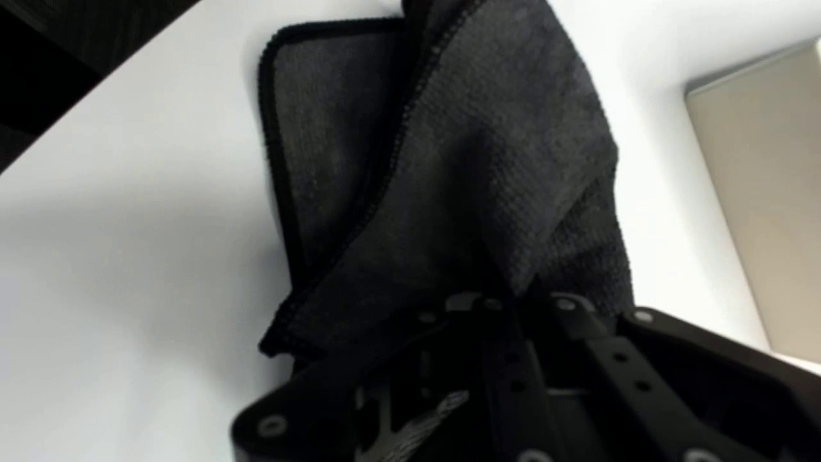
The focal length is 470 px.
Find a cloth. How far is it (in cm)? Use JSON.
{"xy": [440, 140], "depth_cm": 14.5}
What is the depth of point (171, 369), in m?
0.18
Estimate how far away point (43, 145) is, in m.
0.17
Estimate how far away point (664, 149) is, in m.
0.22
